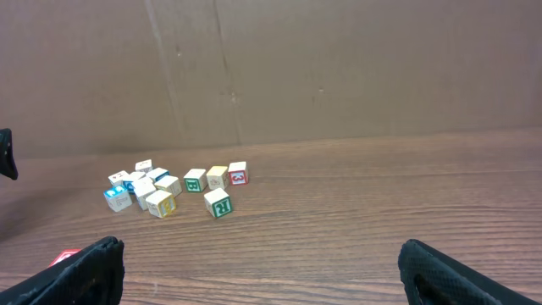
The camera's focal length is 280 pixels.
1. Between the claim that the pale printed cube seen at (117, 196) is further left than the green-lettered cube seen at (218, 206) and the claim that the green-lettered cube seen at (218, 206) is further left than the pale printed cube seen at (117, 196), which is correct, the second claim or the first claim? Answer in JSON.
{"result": "the first claim"}
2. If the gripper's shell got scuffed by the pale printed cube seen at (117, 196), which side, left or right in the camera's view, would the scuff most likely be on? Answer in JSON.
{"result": "left"}
